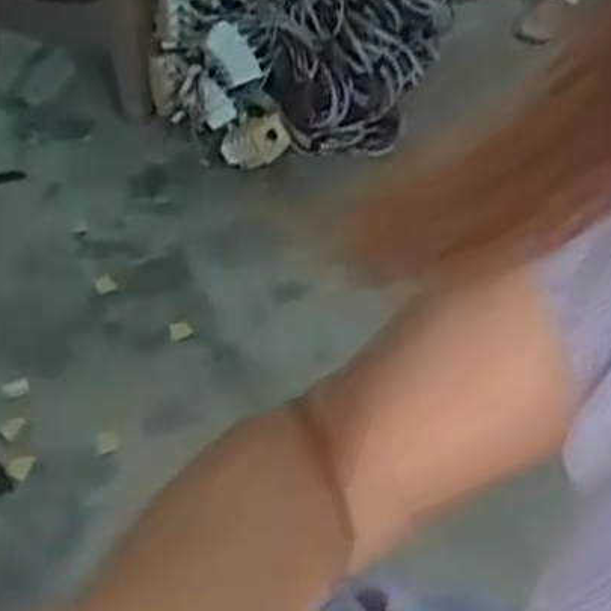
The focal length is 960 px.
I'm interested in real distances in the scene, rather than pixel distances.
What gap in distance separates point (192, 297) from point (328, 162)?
16.04 inches

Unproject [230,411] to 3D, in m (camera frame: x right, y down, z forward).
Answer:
(-0.116, 0.163, 1.471)

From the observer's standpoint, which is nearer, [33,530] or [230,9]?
[33,530]

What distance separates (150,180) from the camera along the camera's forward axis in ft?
5.62

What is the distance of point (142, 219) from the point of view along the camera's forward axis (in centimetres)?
164.0

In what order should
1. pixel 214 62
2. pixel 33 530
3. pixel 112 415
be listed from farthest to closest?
pixel 214 62 → pixel 112 415 → pixel 33 530

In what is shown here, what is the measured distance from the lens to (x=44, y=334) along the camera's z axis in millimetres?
1474

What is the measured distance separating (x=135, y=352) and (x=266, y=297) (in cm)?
23.0

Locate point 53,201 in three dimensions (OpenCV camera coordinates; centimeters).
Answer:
(-45.6, -18.8, 172.8)

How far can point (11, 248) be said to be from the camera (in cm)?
166.8

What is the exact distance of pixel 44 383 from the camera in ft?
4.60

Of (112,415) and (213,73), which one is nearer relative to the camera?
(112,415)

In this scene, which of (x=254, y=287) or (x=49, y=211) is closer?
(x=254, y=287)

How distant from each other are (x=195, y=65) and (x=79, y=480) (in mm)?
828

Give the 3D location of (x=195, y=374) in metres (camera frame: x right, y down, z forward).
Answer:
(-0.169, 0.107, 1.468)

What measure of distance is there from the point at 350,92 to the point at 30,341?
735 mm

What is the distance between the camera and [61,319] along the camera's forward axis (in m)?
1.49

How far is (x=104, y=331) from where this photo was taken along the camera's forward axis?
58.30 inches

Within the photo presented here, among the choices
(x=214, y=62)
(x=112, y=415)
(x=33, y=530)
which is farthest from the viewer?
(x=214, y=62)

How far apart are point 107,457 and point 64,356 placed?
0.20 metres

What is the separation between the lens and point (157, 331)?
1.49 meters

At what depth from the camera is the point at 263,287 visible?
1.55 meters

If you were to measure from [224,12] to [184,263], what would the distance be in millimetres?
492
